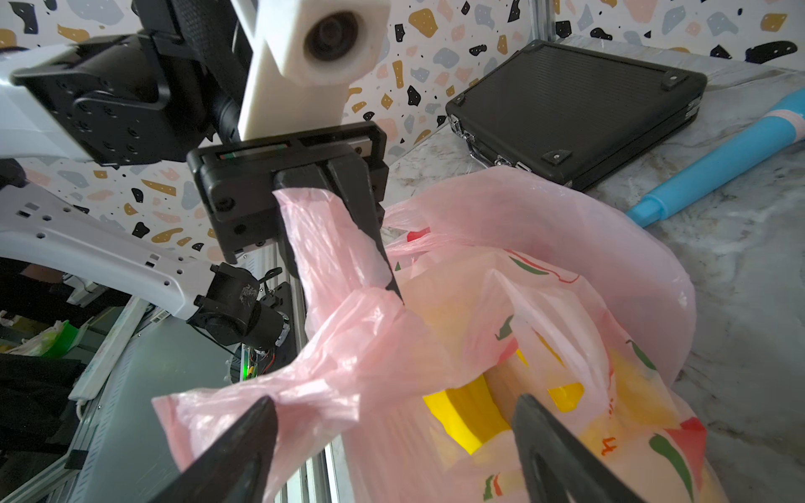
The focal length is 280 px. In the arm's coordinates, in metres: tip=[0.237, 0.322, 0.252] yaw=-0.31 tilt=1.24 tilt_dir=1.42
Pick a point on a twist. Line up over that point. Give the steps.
Twist: at (370, 335)
Going straight down, the gripper lands at: (507, 482)
Error right in the picture ≈ -0.001 m
Error up in the picture ≈ 0.016 m
Picture right, in the arm's axes = (cos(yaw), sin(yaw)) = (cos(-0.31), sin(-0.31)) = (0.952, -0.305)
Picture up, in the arm's axes = (-sin(yaw), cos(yaw)) = (0.305, 0.952)
Move = error right × picture right + error up × picture up = -0.001 × (0.952, -0.305) + 0.016 × (0.305, 0.952) = (0.004, 0.016) m
Goal = tip + move = (0.237, 0.322) + (0.004, 0.016) = (0.241, 0.338) m
Distance to move = √(0.004² + 0.016²) = 0.016 m
Lined up already (within 0.02 m)? 0.016 < 0.02, so yes
